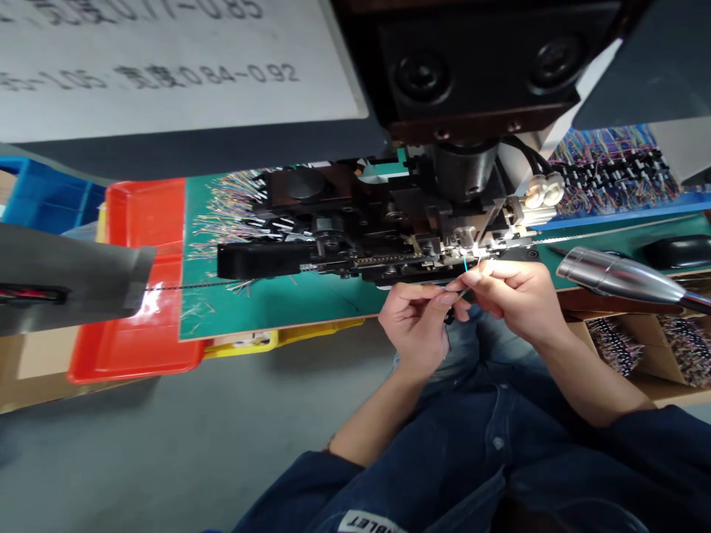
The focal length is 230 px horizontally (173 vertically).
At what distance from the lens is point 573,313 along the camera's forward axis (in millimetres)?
610

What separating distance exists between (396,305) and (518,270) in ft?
0.42

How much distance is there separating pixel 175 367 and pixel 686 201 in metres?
1.01

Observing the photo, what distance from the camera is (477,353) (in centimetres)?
38.9

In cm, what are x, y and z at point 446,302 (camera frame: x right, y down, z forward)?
(8.1, 4.5, 20.5)

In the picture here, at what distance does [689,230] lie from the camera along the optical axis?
19.6 centimetres

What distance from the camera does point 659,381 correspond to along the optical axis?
520 mm

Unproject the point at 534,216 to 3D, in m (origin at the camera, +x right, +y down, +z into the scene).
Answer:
(0.150, -0.060, 0.165)

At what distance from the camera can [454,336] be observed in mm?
369

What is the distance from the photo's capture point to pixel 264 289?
41.7 centimetres

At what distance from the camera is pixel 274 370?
1276 millimetres

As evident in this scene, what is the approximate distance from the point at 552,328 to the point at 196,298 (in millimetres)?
487

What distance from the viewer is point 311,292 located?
38.8 centimetres

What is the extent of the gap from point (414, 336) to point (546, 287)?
14.3cm

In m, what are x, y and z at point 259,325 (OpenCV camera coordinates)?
(-0.125, 0.112, 0.405)

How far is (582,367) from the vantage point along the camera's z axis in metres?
0.18
